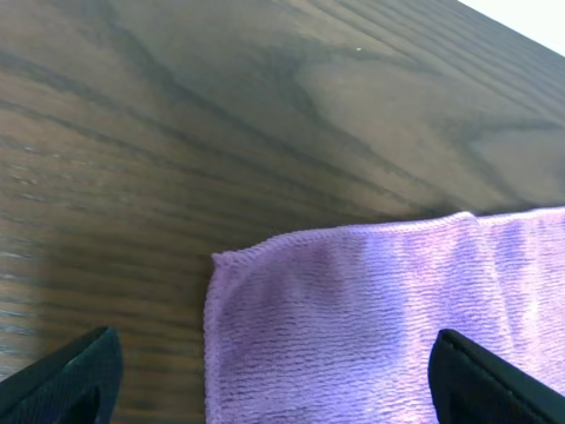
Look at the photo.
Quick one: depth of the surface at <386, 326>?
16 cm.
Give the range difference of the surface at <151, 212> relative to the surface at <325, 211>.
-3 cm.
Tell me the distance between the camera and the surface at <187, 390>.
13 cm.
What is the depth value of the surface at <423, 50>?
23 cm.
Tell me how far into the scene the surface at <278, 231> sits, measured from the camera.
16 cm.
